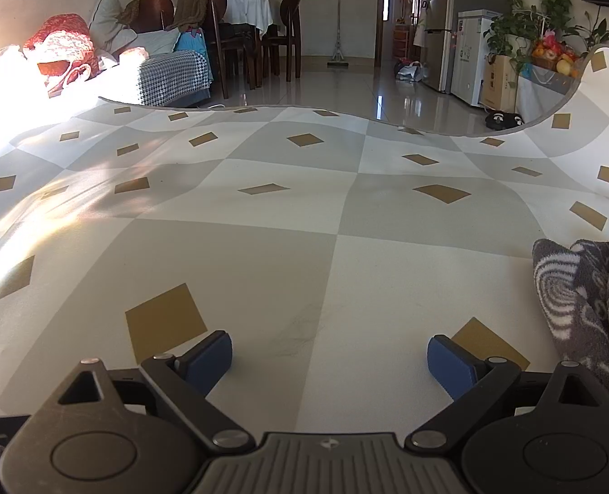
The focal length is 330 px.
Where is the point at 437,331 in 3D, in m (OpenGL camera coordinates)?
(0.068, -0.043, -0.160)

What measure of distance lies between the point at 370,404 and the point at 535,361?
0.091 m

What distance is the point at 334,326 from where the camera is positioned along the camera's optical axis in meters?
0.168

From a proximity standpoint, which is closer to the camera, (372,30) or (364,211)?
(364,211)

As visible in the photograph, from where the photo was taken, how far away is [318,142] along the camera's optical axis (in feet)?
1.546

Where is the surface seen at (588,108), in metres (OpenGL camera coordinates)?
(0.535, 0.277, -0.433)

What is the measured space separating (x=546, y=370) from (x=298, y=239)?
0.568 ft

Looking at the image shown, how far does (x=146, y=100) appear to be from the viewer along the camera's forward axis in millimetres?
1280

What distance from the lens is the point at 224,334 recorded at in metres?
0.127

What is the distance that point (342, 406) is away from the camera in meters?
0.131

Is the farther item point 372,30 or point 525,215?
point 372,30

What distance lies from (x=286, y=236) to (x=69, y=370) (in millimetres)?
163

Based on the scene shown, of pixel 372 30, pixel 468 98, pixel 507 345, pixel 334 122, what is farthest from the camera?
pixel 372 30

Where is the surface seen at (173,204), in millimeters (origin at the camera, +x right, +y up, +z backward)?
(-118, 38, -287)

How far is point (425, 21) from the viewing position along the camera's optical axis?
8.162ft

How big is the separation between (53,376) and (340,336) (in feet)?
0.525

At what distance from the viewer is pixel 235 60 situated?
2.223m

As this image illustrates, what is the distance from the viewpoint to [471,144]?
0.558 m

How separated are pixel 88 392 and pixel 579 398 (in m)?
0.127

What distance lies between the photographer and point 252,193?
1.014 feet

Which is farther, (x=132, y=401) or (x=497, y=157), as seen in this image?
(x=497, y=157)

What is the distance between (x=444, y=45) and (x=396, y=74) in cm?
87.2

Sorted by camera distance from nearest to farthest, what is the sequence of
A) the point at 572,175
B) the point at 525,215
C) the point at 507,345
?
1. the point at 507,345
2. the point at 525,215
3. the point at 572,175
